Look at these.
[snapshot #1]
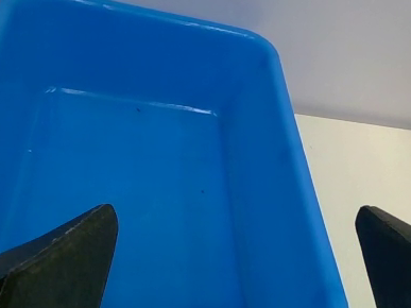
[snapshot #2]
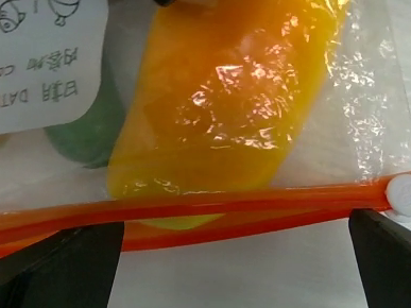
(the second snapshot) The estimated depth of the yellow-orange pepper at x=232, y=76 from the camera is 13.1 centimeters.
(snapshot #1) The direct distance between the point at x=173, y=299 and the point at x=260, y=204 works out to 13.0 centimeters.
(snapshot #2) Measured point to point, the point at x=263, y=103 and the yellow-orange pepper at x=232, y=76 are 1.3 centimeters apart.
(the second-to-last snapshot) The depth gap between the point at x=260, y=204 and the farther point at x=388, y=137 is 22.6 centimeters.
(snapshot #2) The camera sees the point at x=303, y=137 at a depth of 16.9 centimeters.
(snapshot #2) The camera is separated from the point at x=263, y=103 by 13.2 centimeters.
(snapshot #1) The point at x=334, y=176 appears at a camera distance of 57.4 centimeters.
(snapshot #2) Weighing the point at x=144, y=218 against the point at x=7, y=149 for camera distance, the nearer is the point at x=144, y=218.
